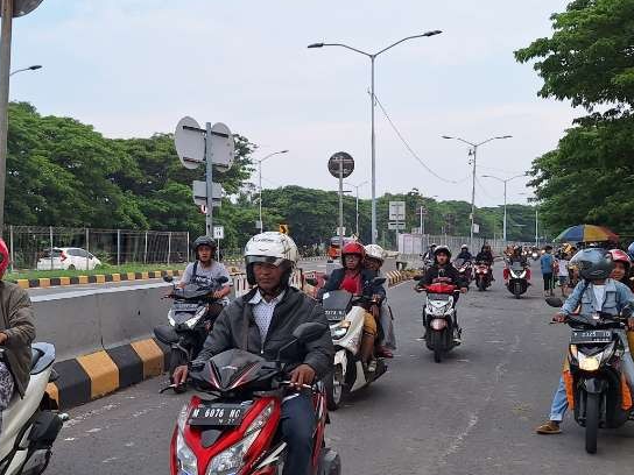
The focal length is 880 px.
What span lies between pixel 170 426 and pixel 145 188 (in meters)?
52.1

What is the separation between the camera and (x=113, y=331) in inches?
382

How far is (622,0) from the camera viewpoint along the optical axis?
47.6ft

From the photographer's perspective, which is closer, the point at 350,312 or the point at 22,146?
the point at 350,312

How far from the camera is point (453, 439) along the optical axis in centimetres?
690

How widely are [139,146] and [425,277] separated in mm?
49662

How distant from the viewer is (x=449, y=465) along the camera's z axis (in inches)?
239

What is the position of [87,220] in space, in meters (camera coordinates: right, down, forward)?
(-12.43, -0.91, 47.08)

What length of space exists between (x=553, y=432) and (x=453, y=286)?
4.42 m

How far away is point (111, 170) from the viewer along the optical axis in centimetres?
4996

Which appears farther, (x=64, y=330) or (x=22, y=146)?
(x=22, y=146)

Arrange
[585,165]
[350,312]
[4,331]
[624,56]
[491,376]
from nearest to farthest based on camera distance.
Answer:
[4,331] → [350,312] → [491,376] → [624,56] → [585,165]

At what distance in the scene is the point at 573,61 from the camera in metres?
15.3

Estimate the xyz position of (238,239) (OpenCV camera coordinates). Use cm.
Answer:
(-575, 14, 6376)

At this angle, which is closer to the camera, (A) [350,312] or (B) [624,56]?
(A) [350,312]

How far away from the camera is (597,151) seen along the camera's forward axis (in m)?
16.4

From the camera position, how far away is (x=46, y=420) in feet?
16.8

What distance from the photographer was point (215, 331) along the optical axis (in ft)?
13.8

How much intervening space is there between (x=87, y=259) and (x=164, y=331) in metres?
28.6

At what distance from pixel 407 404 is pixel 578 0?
1235 cm

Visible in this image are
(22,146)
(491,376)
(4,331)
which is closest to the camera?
(4,331)

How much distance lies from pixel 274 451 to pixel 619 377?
4.21 metres

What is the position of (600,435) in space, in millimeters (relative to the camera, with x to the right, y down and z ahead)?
(2247, 1583, 7158)
